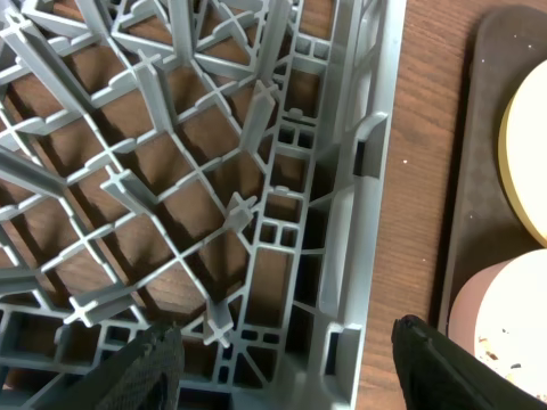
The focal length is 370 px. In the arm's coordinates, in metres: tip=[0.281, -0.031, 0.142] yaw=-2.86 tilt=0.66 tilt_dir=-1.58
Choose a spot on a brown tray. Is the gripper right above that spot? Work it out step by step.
Brown tray: at (523, 35)
Where the gripper would land: (234, 298)
Error right in the picture ≈ 0.243 m
Error up in the picture ≈ 0.218 m
Picture right, in the arm's axes = (cos(yaw), sin(yaw)) = (cos(-2.86), sin(-2.86)) = (-0.961, -0.278)
Picture up, in the arm's axes = (-sin(yaw), cos(yaw)) = (0.278, -0.961)
Move = error right * picture right + error up * picture up = 0.243 * (-0.961, -0.278) + 0.218 * (0.278, -0.961) = (-0.173, -0.277) m
Goal = tip + move = (0.281, -0.031) + (-0.173, -0.277) = (0.108, -0.308) m
Length of the move = sqrt((-0.173)^2 + (-0.277)^2) = 0.327 m
Lined up (within 0.02 m)? 0.327 >= 0.02, so no
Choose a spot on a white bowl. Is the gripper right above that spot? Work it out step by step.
White bowl: at (540, 320)
Where the gripper would land: (234, 298)
Error right in the picture ≈ 0.215 m
Error up in the picture ≈ -0.017 m
Picture right, in the arm's axes = (cos(yaw), sin(yaw)) = (cos(-2.86), sin(-2.86)) = (-0.961, -0.278)
Picture up, in the arm's axes = (-sin(yaw), cos(yaw)) = (0.278, -0.961)
Move = error right * picture right + error up * picture up = 0.215 * (-0.961, -0.278) + (-0.017) * (0.278, -0.961) = (-0.211, -0.043) m
Goal = tip + move = (0.281, -0.031) + (-0.211, -0.043) = (0.070, -0.074) m
Length of the move = sqrt((-0.211)^2 + (-0.043)^2) = 0.215 m
Lined up (within 0.02 m)? 0.215 >= 0.02, so no
